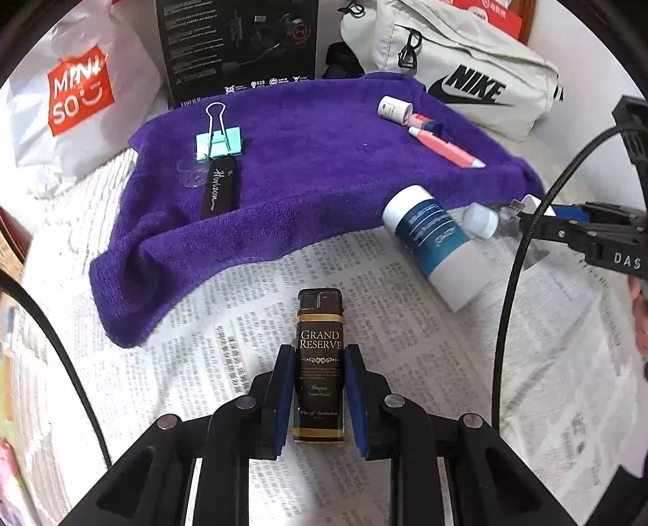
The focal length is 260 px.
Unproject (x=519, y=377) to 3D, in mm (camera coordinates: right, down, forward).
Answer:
(122, 67, 116)

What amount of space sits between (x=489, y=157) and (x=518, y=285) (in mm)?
146

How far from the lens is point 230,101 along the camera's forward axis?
0.772ft

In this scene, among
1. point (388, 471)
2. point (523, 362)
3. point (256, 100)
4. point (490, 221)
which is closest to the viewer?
point (388, 471)

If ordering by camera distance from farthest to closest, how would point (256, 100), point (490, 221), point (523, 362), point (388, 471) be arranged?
point (256, 100) > point (490, 221) > point (523, 362) > point (388, 471)

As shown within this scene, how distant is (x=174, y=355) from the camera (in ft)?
0.392

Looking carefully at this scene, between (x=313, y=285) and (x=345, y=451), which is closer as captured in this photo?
(x=345, y=451)

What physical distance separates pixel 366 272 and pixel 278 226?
59 millimetres

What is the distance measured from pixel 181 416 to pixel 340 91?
1.147 feet

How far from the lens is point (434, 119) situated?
0.270 m

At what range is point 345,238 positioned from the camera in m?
0.169

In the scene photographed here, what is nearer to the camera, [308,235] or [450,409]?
[450,409]

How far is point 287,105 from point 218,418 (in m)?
0.303

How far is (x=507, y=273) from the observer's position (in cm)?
16.2

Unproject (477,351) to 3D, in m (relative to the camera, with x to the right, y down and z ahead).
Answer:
(0.092, 0.050, 0.128)

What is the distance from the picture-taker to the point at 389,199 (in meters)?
0.154

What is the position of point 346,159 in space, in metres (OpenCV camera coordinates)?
(0.019, -0.090, 0.212)

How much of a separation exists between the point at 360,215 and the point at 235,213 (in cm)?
7.4

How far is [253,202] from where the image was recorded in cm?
17.7

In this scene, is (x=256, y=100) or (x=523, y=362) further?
(x=256, y=100)

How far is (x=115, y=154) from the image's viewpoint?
0.765ft

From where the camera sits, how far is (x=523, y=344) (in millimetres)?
129

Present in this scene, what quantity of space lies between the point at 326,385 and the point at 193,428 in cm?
6.1
